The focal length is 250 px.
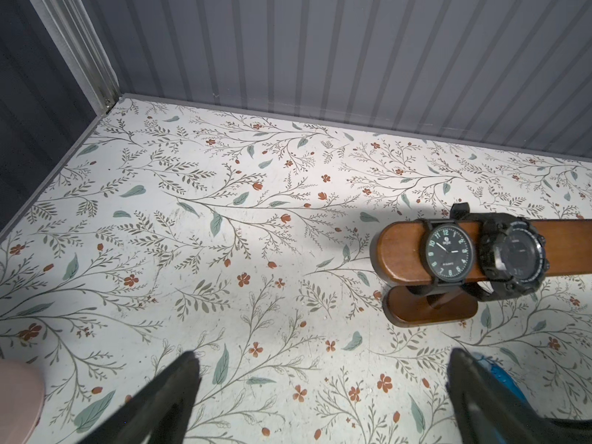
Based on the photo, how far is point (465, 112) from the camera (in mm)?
508

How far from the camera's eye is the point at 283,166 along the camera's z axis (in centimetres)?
43.5

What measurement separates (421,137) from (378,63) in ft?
0.565

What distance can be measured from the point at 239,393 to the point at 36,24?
1.924ft

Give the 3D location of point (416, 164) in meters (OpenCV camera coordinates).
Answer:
(0.236, -0.106, 0.466)

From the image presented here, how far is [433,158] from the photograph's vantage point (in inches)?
18.90

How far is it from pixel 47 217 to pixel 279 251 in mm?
299

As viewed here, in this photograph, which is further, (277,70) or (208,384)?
(277,70)

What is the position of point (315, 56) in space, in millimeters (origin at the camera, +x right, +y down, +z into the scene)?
(37, -281, 449)

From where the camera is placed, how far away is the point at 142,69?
1.635 ft

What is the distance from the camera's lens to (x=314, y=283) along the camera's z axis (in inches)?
12.65

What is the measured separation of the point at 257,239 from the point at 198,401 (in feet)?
0.584

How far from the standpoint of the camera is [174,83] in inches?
20.16

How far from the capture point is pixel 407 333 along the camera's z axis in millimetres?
292

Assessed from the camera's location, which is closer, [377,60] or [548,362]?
[548,362]

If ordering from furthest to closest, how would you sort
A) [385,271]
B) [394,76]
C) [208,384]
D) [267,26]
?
[394,76]
[267,26]
[208,384]
[385,271]

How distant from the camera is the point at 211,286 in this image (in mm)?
312

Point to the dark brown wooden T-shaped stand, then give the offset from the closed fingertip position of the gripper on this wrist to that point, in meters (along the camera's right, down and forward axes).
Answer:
(579, 246), offset (0.239, -0.031, 0.099)
